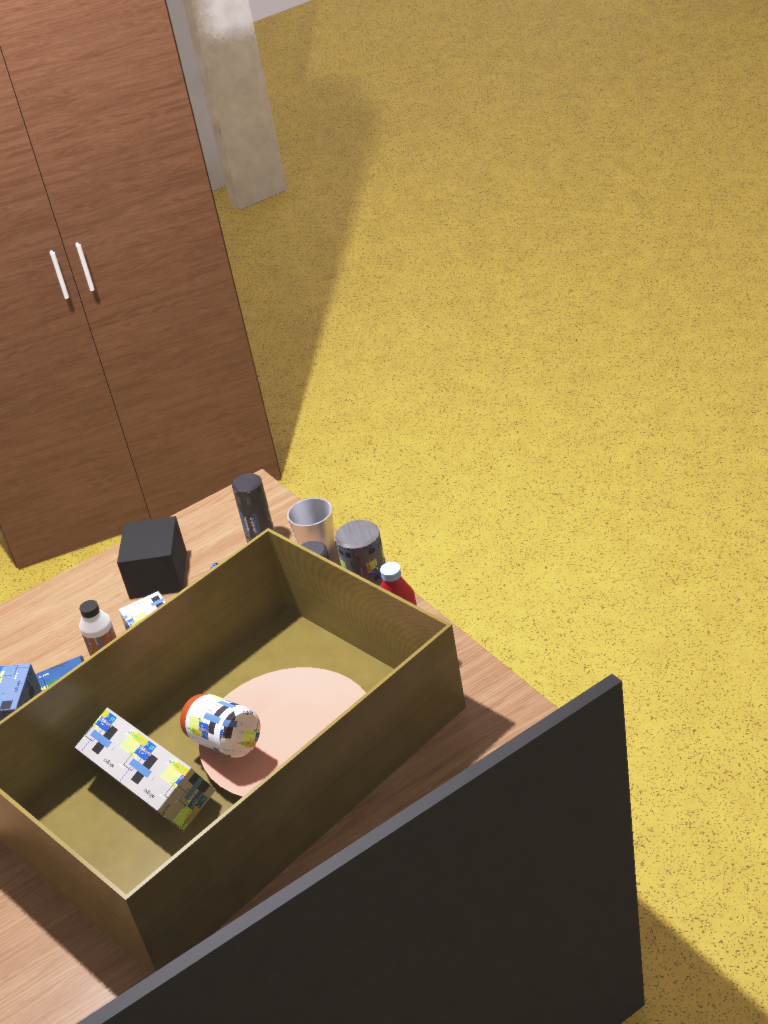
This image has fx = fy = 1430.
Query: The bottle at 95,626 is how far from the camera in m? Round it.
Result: ~2.3 meters.
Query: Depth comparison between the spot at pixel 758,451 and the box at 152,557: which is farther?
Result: The spot at pixel 758,451.
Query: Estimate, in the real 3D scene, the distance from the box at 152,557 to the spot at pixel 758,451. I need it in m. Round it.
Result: ~1.8 meters.
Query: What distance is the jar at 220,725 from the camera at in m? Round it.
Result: ~2.0 meters.
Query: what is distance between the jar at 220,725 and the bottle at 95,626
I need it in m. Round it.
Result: ~0.4 meters.
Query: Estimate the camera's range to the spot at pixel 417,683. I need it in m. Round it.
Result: ~2.0 meters.
